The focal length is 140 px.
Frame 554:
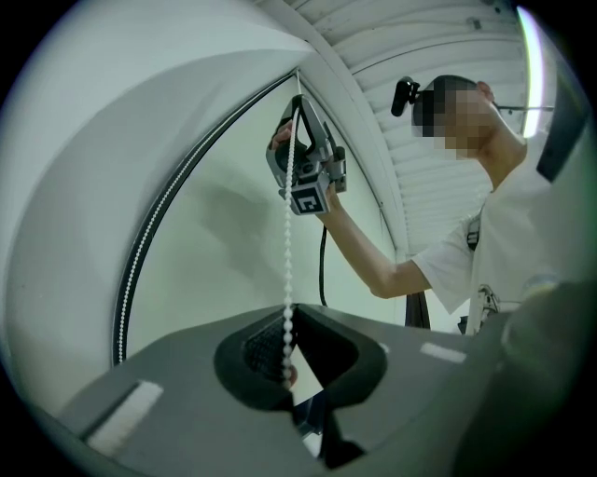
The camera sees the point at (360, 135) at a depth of 95.6 cm.
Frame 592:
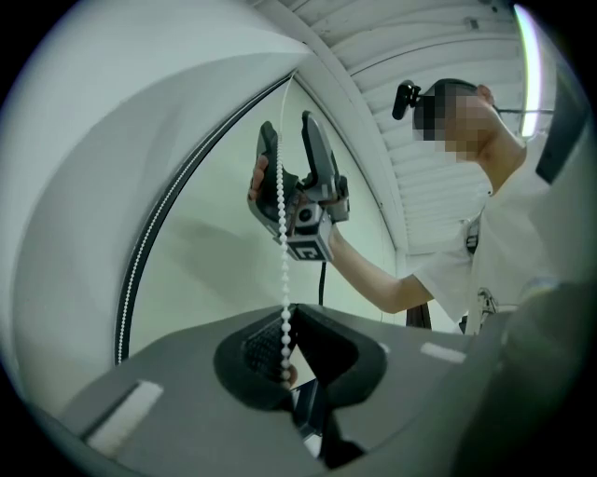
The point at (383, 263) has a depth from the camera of 145.2 cm.
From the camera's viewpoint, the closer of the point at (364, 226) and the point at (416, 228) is the point at (364, 226).
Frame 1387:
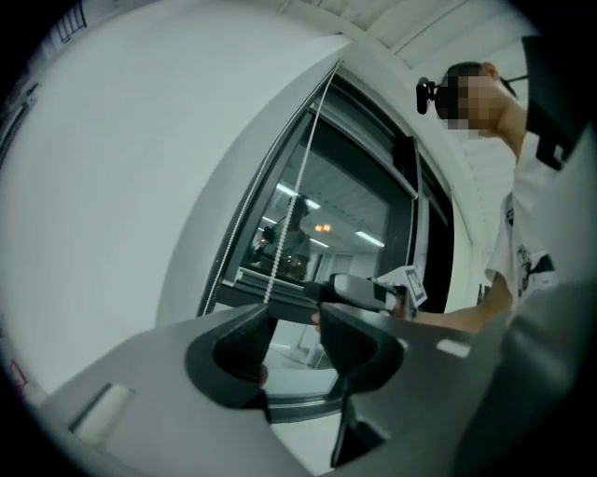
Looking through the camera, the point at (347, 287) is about 15.3 cm away.
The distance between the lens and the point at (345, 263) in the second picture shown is 25.5 cm.
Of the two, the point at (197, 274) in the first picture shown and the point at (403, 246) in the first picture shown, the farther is the point at (403, 246) in the first picture shown.
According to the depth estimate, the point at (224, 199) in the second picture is 26.1 cm from the camera.
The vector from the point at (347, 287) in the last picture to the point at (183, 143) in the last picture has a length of 26.7 cm.
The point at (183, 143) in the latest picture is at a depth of 12.7 cm.
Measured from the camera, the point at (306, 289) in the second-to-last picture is 39.7 cm away.
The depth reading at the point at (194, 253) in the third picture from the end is 20.7 cm.
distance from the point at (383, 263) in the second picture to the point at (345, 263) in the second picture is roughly 152.5 cm
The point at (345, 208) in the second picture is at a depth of 18.5 cm.
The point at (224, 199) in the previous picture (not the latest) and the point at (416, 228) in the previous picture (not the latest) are 318.6 cm apart.
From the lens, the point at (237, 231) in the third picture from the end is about 27.4 cm away.
